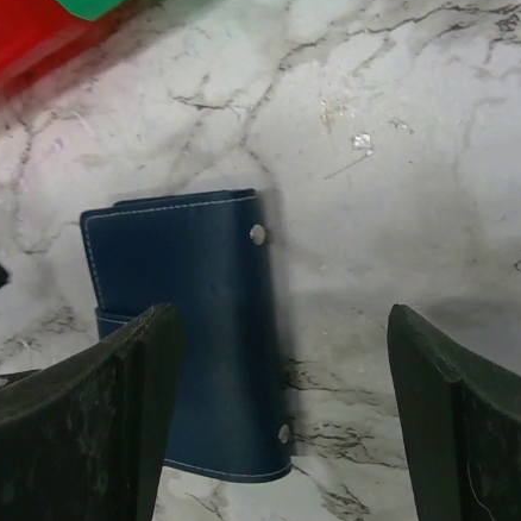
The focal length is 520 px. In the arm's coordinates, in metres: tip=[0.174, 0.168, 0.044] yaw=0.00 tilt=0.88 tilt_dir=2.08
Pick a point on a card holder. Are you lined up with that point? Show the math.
Card holder: at (174, 248)
Where the gripper would land if lowered vertically: (335, 295)
Error right in the picture ≈ -0.052 m
Error up in the picture ≈ 0.016 m
Picture right, in the arm's axes = (cos(yaw), sin(yaw)) = (cos(0.00), sin(0.00)) = (1.000, 0.000)
Picture up, in the arm's axes = (-sin(yaw), cos(yaw)) = (0.000, 1.000)
Move = error right × picture right + error up × picture up = -0.052 × (1.000, 0.000) + 0.016 × (0.000, 1.000) = (-0.052, 0.016) m
New position = tip + move = (0.174, 0.168) + (-0.052, 0.016) = (0.122, 0.184) m
Distance to move = √((-0.052)² + 0.016²) = 0.054 m
Lined up (within 0.02 m)? 0.054 ≥ 0.02, so no
